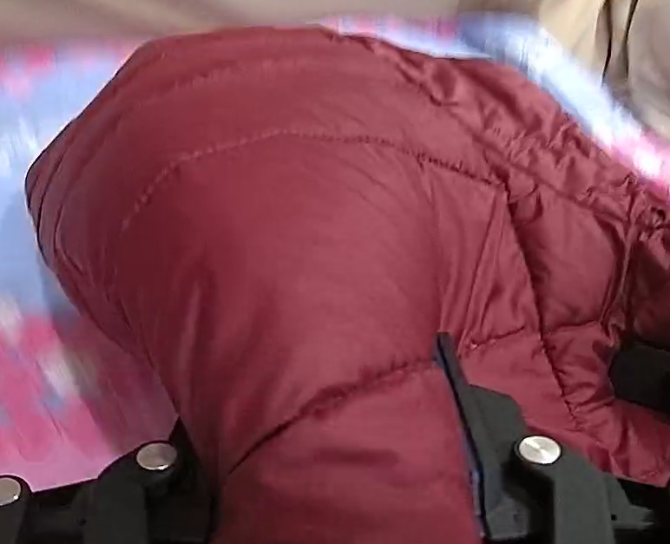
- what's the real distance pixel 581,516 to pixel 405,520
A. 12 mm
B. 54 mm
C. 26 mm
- C. 26 mm
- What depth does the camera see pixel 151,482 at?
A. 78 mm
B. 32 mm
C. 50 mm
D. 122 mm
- A. 78 mm
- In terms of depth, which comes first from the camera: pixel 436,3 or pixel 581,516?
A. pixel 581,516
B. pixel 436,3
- A. pixel 581,516
